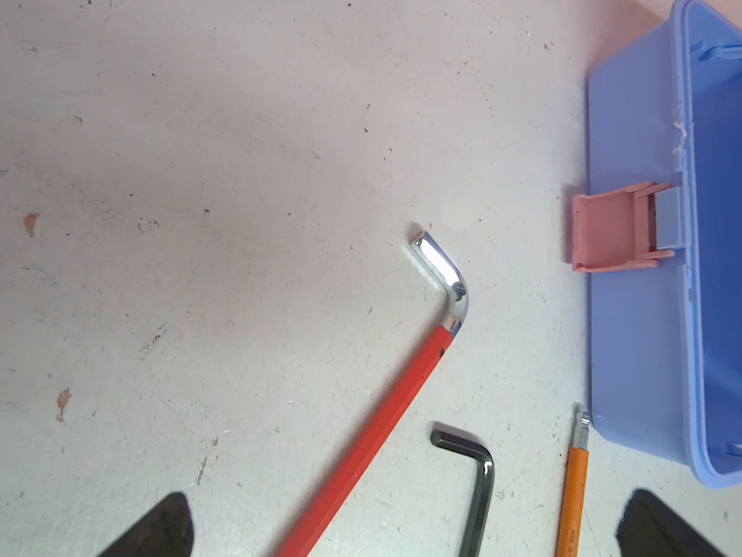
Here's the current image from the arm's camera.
From the camera's view, which side of the orange-sleeved hex key at column 571, row 530 should I push, left or right, to slide it away from the red-sleeved chrome hex key at column 370, row 442?

Left.

Going by the picture, should the orange-sleeved hex key at column 571, row 530 be shifted right or left to make it less off-centre?

Left.

